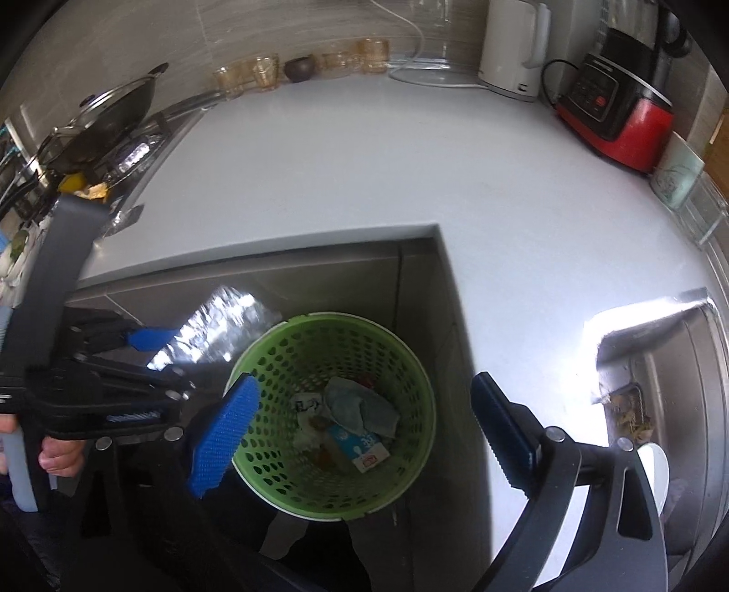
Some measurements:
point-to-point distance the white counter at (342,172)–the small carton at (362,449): 432 millimetres.
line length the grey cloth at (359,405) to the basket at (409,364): 191 millimetres.
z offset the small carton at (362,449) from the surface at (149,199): 133 millimetres.
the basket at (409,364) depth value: 337 millimetres.
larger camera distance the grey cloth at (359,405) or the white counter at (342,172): The grey cloth.
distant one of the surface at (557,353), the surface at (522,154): The surface at (522,154).
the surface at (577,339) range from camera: 172 millimetres.
